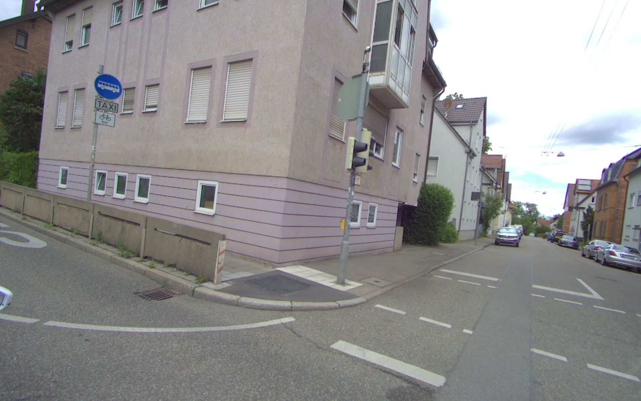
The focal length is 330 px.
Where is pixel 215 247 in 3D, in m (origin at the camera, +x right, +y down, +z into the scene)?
(-1.73, 0.60, 5.33)

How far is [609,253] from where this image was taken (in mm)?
18405

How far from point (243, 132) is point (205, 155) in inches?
54.1

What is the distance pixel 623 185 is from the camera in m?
35.9

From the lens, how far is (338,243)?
8.93 metres

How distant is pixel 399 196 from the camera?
12.8 m

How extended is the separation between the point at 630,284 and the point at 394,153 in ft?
31.3

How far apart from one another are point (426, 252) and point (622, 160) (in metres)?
36.9

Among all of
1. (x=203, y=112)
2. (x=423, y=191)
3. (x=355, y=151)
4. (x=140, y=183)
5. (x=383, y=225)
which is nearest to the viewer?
(x=355, y=151)

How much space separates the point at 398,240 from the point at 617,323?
7.57m

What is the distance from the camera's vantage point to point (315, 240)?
313 inches

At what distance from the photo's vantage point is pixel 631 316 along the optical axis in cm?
676

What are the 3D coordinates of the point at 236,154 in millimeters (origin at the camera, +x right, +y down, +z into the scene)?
(-1982, -1209, 7606)

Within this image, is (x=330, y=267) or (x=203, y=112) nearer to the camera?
(x=330, y=267)

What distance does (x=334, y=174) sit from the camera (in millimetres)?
8356

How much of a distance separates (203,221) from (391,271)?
4970 mm

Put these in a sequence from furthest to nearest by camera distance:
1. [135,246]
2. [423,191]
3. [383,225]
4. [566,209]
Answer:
[566,209], [423,191], [383,225], [135,246]

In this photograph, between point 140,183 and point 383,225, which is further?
point 383,225

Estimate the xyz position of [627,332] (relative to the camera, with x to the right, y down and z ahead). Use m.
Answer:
(5.27, 2.03, 5.67)

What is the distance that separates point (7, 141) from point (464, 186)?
28.0m

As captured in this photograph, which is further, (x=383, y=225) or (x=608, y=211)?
(x=608, y=211)

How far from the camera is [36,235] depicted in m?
7.77

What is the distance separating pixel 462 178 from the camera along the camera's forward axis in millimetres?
23955
